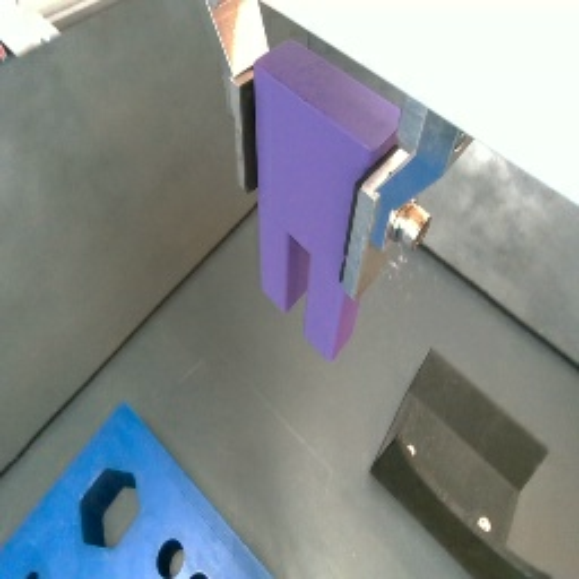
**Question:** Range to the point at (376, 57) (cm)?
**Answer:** 8.0 centimeters

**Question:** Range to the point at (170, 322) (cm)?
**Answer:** 38.5 centimeters

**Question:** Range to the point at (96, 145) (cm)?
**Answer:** 33.7 centimeters

